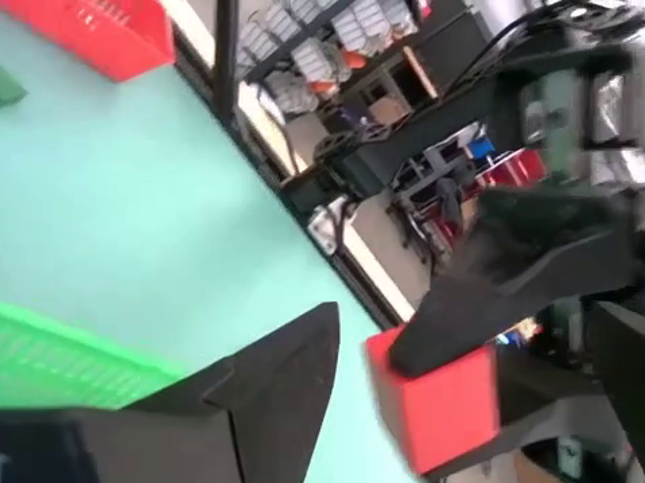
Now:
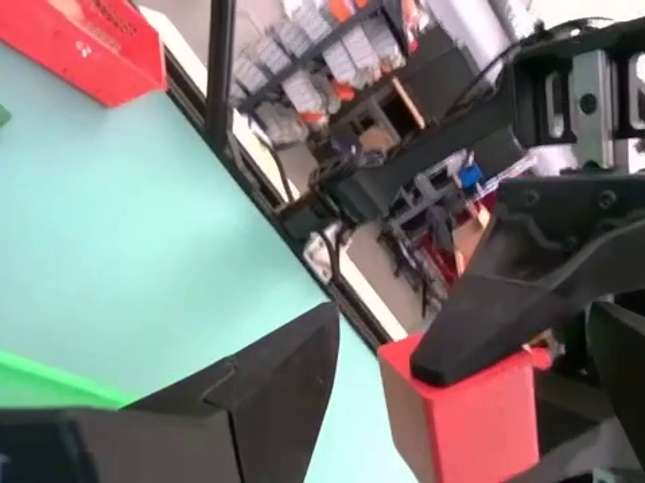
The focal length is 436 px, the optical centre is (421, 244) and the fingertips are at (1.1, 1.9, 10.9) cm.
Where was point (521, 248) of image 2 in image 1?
[495, 250]
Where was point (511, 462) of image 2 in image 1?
[471, 438]
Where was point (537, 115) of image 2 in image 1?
[515, 121]
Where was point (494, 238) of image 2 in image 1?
[472, 240]
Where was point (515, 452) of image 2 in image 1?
[475, 430]
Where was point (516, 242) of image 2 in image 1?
[490, 245]
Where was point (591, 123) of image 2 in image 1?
[561, 135]
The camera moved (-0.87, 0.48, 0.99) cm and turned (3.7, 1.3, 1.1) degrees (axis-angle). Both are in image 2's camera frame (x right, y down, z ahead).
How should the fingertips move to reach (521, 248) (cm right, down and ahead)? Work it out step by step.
Match in image 1: (495, 250)
Lens distortion: small
Corrected for the turn = (495, 250) rotated by (-3.7, -1.3, -1.1) degrees = (485, 277)
Parallax in x = 485 - 521 = -36 px
Pixels from centre = 485 - 421 = 64 px
Depth = (focal length * move right - pixels from centre * move ahead) / parallax = (436 * (-0.87) - 64 * 0.99) / (-36) = (-379.32 - 63.36) / (-36) = -442.68 / (-36) = 12.3 cm
Right of the camera = (x - centre x) * depth / focal length = (521 - 421) * 12.3 / 436 = 2.8 cm
Down from the camera = (y - centre y) * depth / focal length = (248 - 244) * 12.3 / 436 = 0.1 cm
Offset = (right, down, depth) - fingertips = (2.8, 0.1, 12.3) - (1.1, 1.9, 10.9) = (1.7, -1.8, 1.4) cm
Would closing now pinch that exact spot? no
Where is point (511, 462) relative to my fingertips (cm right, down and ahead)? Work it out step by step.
Match in image 1: (471, 438)
Lens distortion: small
Corrected for the turn = (471, 438) rotated by (-3.7, -1.3, -1.1) degrees = (467, 471)
Parallax in x = 467 - 511 = -44 px
Pixels from centre = 467 - 421 = 46 px
Depth = (focal length * move right - pixels from centre * move ahead) / parallax = (436 * (-0.87) - 46 * 0.99) / (-44) = (-379.32 - 45.54) / (-44) = -424.86 / (-44) = 9.7 cm
Right of the camera = (x - centre x) * depth / focal length = (511 - 421) * 9.7 / 436 = 2.0 cm
Down from the camera = (y - centre y) * depth / focal length = (462 - 244) * 9.7 / 436 = 4.8 cm
Offset = (right, down, depth) - fingertips = (2.0, 4.8, 9.7) - (1.1, 1.9, 10.9) = (0.9, 2.9, -1.2) cm
Would closing now pinch that exact spot? no
